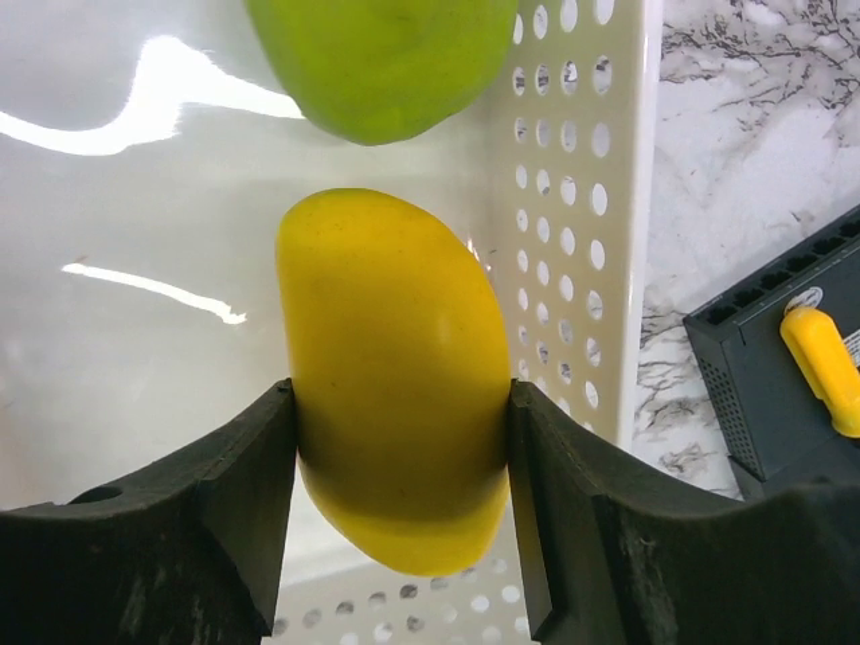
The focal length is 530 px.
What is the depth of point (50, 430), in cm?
19.5
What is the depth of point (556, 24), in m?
0.139
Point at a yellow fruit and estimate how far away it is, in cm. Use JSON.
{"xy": [397, 391], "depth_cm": 11.9}
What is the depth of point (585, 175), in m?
0.141
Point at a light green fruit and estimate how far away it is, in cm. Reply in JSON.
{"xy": [383, 61], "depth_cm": 11.7}
